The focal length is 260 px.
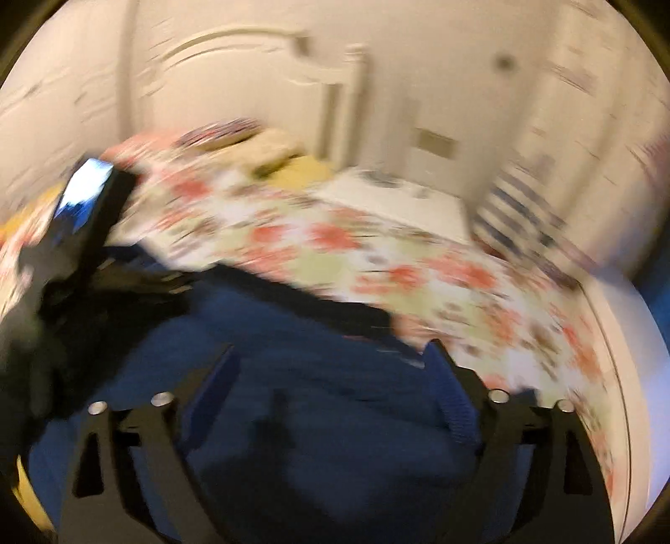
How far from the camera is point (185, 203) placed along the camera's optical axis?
39.5 cm

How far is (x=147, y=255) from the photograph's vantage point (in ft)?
0.782

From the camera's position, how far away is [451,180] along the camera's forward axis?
38.99 inches

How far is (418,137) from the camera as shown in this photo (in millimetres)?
931

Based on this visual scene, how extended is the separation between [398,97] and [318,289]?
976 mm

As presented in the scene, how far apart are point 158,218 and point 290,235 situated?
0.239 meters

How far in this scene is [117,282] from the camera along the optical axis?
0.436 ft

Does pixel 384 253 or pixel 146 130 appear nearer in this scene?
pixel 384 253

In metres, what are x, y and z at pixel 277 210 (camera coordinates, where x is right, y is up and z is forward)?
(-0.096, 0.110, 0.407)

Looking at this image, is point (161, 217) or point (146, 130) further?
point (146, 130)

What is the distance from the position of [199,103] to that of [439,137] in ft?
4.173

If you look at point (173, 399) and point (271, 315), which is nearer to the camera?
point (173, 399)

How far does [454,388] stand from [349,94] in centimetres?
109.7

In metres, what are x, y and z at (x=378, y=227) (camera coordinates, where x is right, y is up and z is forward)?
(0.069, 0.082, 0.409)

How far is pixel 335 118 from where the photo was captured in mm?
960

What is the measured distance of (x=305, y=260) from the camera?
0.324 metres

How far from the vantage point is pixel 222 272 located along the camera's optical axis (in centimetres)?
23.9

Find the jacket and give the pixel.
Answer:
(335,418)
